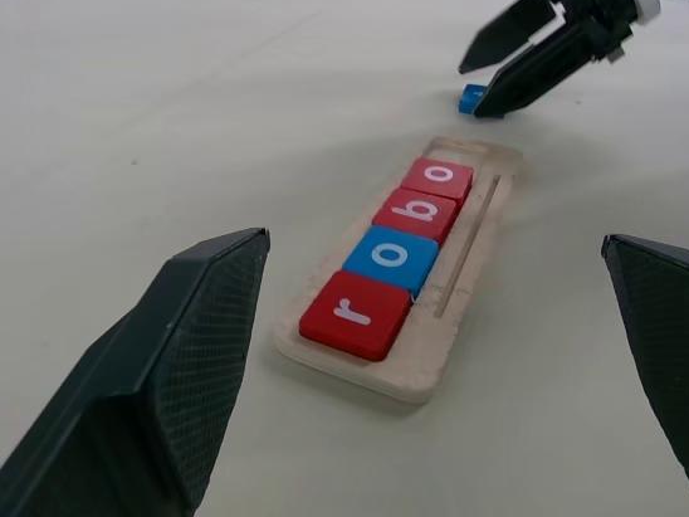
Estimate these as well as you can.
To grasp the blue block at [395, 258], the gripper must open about 1.2 in.
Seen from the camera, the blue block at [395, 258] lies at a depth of 7.8 in.
